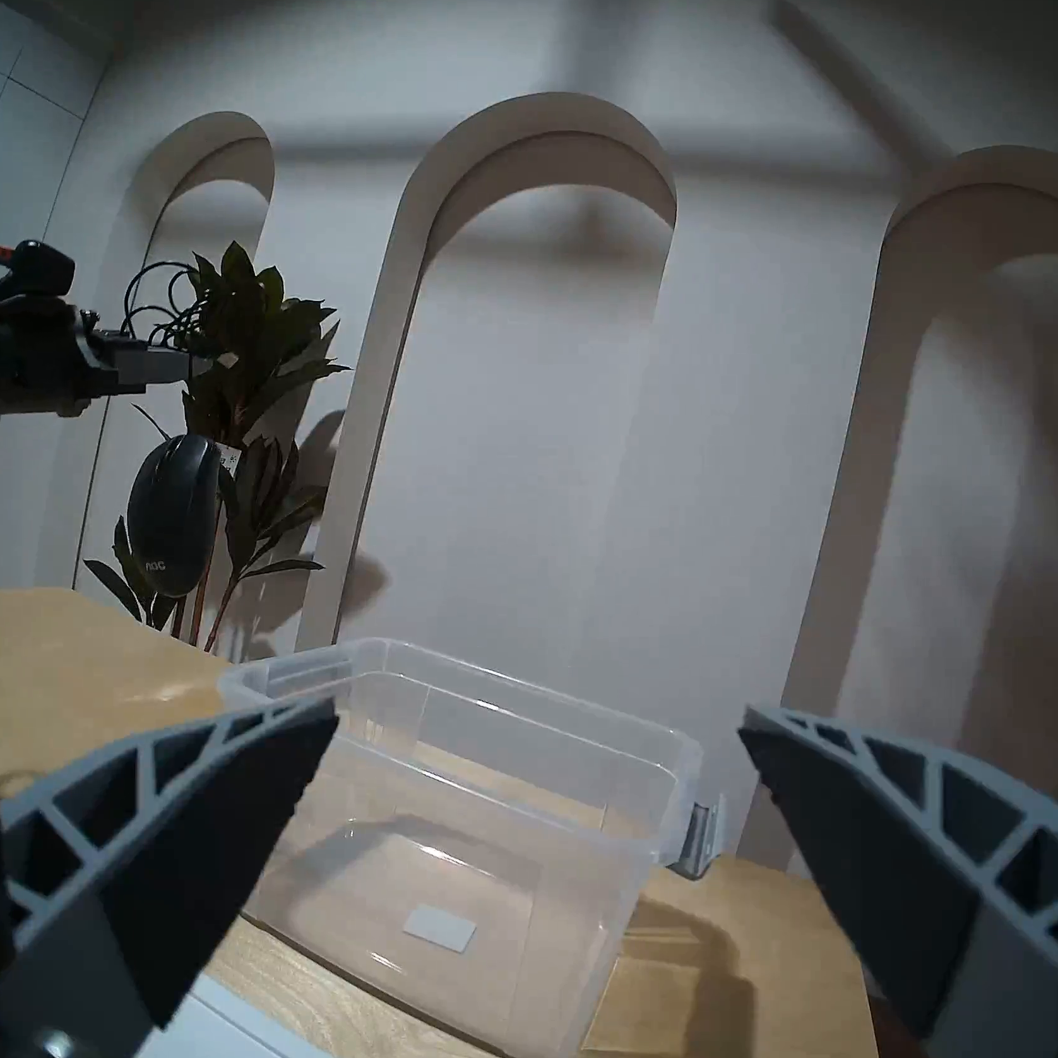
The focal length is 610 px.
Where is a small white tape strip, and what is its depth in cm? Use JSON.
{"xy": [432, 925], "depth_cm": 31.3}
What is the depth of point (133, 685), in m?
0.667
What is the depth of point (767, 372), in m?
1.399
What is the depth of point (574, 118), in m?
1.681
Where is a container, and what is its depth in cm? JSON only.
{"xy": [477, 833], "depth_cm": 29.4}
